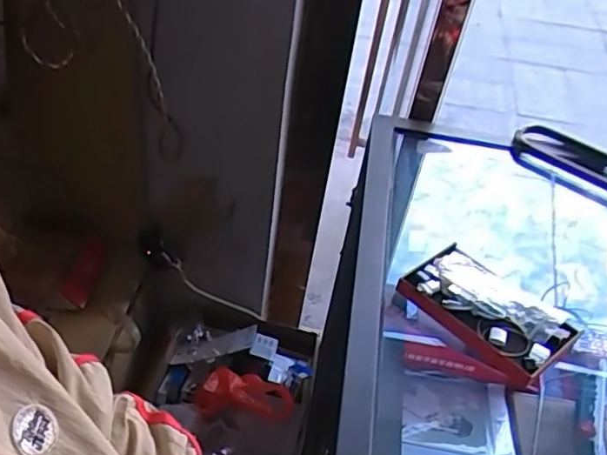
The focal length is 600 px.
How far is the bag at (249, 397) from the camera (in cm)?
127.4
